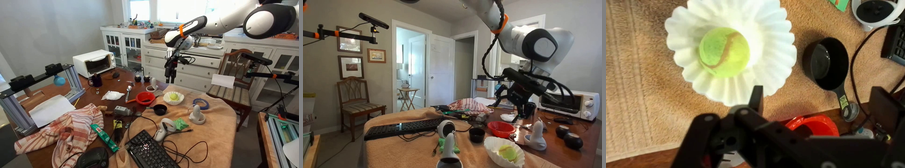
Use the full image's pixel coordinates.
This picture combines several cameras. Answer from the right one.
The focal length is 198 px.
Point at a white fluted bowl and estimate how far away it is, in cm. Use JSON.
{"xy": [776, 62], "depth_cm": 29.4}
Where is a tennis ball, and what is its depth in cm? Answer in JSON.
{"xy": [724, 52], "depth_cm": 23.5}
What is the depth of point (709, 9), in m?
0.235
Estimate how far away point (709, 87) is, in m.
0.251
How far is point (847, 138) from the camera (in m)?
0.097
